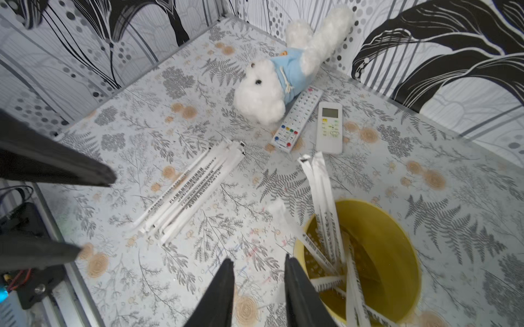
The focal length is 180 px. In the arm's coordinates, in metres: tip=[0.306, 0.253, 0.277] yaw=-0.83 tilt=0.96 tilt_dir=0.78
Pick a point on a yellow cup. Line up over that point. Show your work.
Yellow cup: pixel (386, 260)
Spot straight below the gripper: (267, 269)
Gap right in the picture ~ 0.146 m
Gap up in the picture ~ 0.010 m
Picture right, in the arm's axes = (cos(yaw), sin(yaw)) = (cos(-0.83), sin(-0.83)) = (0.675, -0.738)
Picture up, in the arm's axes = (-sin(yaw), cos(yaw)) = (0.738, 0.675)
Move = gap right * picture right + gap up * picture up = 0.146 * (0.675, -0.738) + 0.010 * (0.738, 0.675) = (0.106, -0.101) m
Goal = tip + move = (0.306, 0.253) + (0.106, -0.101) = (0.412, 0.152) m
Length of the move = sqrt(0.106**2 + (-0.101)**2) = 0.146 m
Lined up to begin with (within 0.02 m)? 0.146 >= 0.02, so no
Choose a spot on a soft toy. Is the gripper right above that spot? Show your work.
Soft toy: pixel (279, 76)
Spot straight below the gripper: (267, 269)
Gap right in the picture ~ 0.029 m
Gap up in the picture ~ 0.334 m
Picture right, in the arm's axes = (cos(yaw), sin(yaw)) = (cos(-0.83), sin(-0.83)) = (0.675, -0.738)
Picture up, in the arm's axes = (-sin(yaw), cos(yaw)) = (0.738, 0.675)
Move = gap right * picture right + gap up * picture up = 0.029 * (0.675, -0.738) + 0.334 * (0.738, 0.675) = (0.266, 0.204) m
Goal = tip + move = (0.306, 0.253) + (0.266, 0.204) = (0.572, 0.457) m
Length of the move = sqrt(0.266**2 + 0.204**2) = 0.335 m
Lined up (within 0.02 m)? 0.335 >= 0.02, so no
